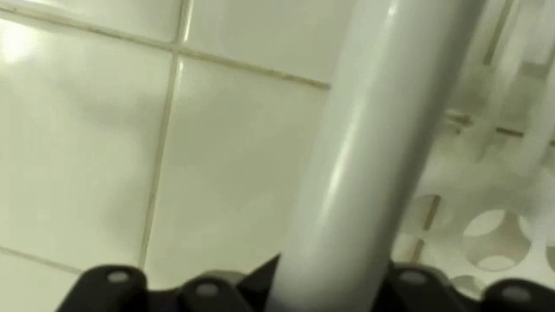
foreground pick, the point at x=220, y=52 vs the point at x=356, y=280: The point at x=356, y=280
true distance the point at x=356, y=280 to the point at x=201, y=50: 140 mm
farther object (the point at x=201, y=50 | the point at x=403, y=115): The point at x=201, y=50
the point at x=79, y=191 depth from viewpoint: 268 mm
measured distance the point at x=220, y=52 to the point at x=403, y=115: 135 mm
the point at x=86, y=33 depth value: 244 mm
